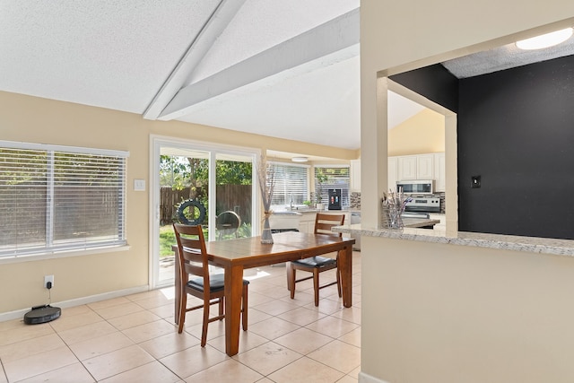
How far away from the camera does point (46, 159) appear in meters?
3.36

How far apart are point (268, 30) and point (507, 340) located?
2.64 m

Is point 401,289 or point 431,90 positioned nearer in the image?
point 401,289

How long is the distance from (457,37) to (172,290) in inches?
154

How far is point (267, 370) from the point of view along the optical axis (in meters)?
2.25

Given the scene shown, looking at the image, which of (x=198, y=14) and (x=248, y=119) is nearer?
(x=198, y=14)

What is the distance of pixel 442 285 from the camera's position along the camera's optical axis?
179 cm

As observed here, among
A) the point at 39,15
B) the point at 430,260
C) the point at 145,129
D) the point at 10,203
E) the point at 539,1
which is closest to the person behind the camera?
the point at 539,1

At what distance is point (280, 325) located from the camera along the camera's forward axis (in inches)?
120

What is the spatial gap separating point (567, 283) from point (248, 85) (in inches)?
102

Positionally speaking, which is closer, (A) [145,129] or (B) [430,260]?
(B) [430,260]

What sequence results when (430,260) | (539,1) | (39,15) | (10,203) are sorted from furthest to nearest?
1. (10,203)
2. (39,15)
3. (430,260)
4. (539,1)

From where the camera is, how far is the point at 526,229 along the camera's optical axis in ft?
8.84

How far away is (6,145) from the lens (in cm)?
312

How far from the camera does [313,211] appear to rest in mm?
6496

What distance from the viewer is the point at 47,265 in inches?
134

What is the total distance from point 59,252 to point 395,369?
3.37 m

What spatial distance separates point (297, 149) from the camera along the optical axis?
6016mm

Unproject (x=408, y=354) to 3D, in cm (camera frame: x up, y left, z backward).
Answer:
(-93, -70, -191)

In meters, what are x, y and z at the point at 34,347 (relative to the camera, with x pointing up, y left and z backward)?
(-1.21, 1.96, -2.59)

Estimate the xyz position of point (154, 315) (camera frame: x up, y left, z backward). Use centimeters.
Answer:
(-122, 130, -328)

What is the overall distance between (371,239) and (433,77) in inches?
56.5

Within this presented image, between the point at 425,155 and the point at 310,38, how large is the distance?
4056mm
